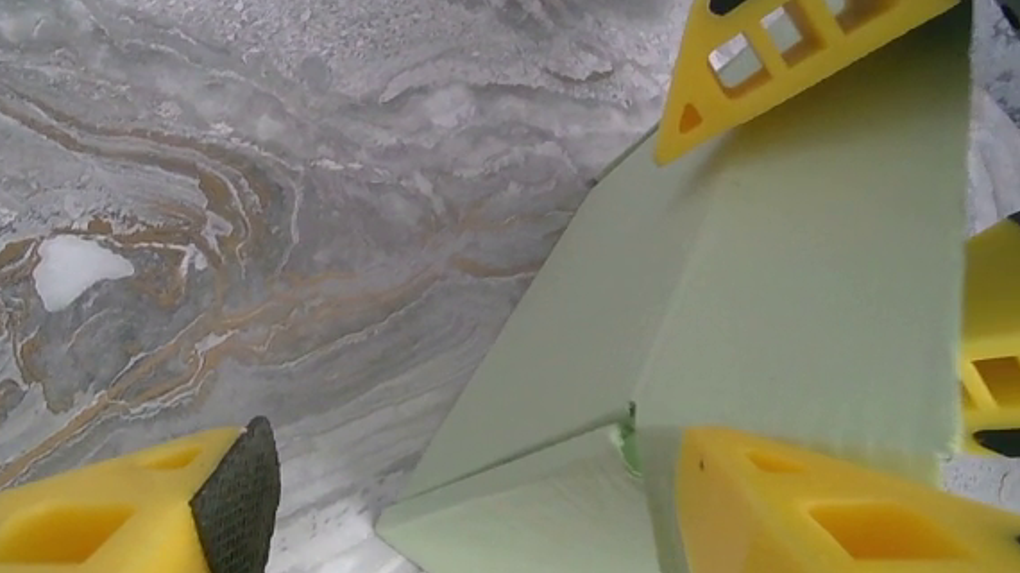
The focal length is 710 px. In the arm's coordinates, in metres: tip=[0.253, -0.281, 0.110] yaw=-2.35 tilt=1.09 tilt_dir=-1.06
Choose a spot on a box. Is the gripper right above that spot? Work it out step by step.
Box: pixel (811, 255)
Spot straight below the gripper: (283, 545)
Offset right in the picture ≈ 0.049 m
Offset up in the picture ≈ 0.032 m
Picture right, in the arm's axes = (cos(yaw), sin(yaw)) = (cos(-2.35), sin(-2.35)) = (-0.703, -0.711)
Picture up, in the arm's axes = (-sin(yaw), cos(yaw)) = (0.711, -0.703)
Move = offset right × picture right + offset up × picture up = 0.049 × (-0.703, -0.711) + 0.032 × (0.711, -0.703) = (-0.012, -0.057) m
New position = tip + move = (0.253, -0.281) + (-0.012, -0.057) = (0.241, -0.338) m
Distance to move = √((-0.012)² + (-0.057)²) = 0.058 m
Lined up (within 0.02 m)? 0.058 ≥ 0.02, so no
